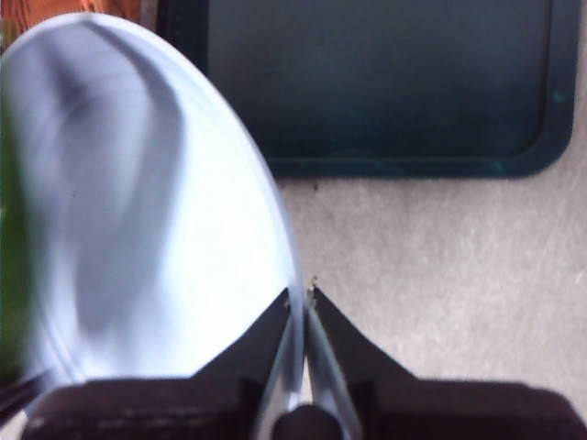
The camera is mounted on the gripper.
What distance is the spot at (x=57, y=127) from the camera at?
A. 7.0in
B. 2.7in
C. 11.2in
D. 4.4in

A

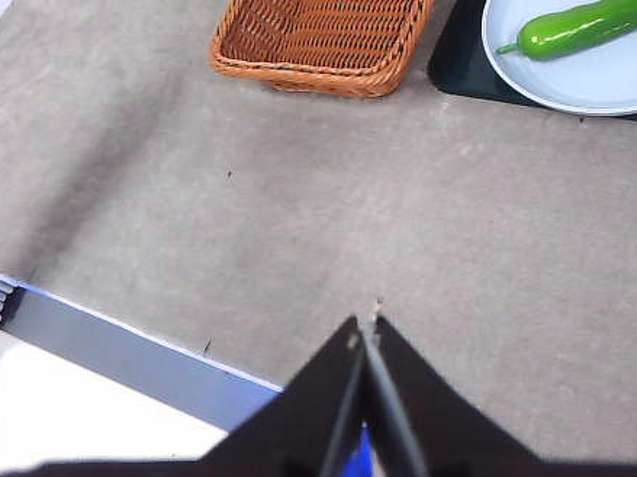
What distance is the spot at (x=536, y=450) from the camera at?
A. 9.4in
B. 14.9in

B

